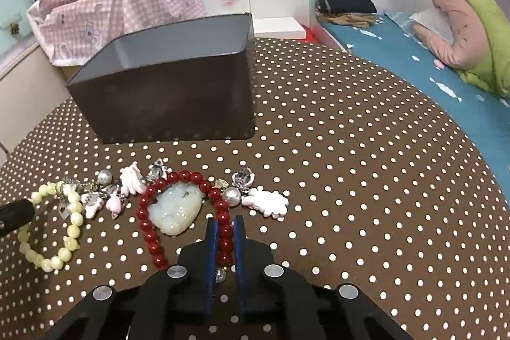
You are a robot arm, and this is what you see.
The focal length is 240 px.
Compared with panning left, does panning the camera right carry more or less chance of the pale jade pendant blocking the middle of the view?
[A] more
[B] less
[B] less
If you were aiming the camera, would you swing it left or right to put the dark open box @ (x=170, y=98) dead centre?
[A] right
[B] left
[B] left
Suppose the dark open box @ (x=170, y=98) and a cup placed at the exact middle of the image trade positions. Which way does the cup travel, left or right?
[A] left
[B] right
[A] left
